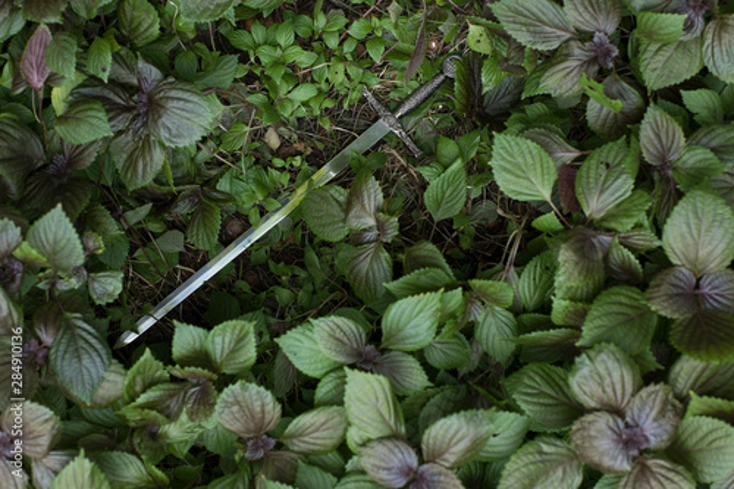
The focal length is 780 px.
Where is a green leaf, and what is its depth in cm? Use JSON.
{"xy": [80, 357], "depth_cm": 55.2}
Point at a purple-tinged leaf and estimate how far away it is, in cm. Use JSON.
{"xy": [37, 58], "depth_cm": 55.2}
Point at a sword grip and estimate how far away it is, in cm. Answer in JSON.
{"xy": [427, 87], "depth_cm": 67.0}
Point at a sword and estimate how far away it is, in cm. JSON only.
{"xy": [297, 197], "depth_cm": 67.6}
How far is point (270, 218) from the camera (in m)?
0.674
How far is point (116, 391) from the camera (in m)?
0.568
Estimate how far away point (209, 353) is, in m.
0.571
